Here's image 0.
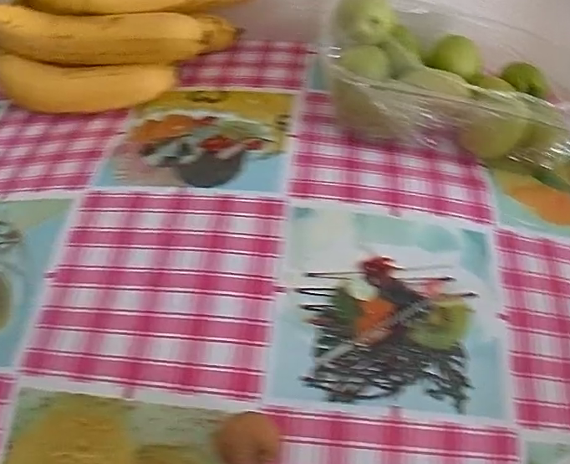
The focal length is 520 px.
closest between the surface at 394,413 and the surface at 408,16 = the surface at 394,413
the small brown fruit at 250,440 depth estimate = 7 inches
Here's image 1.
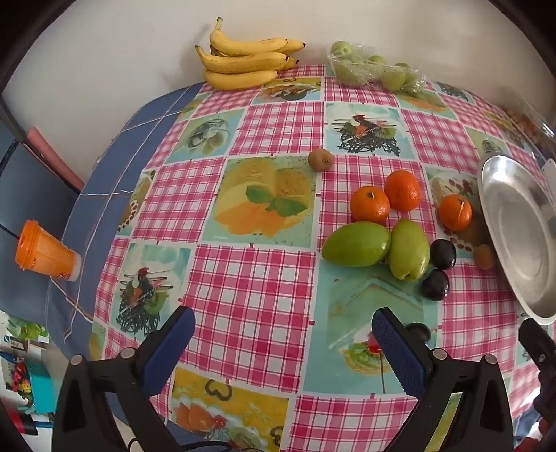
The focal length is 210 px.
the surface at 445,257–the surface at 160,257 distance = 11 inches
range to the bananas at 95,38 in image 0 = 13 inches
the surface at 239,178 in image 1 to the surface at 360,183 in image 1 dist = 5 inches
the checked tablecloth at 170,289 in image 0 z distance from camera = 10 inches
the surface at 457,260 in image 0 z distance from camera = 11 inches
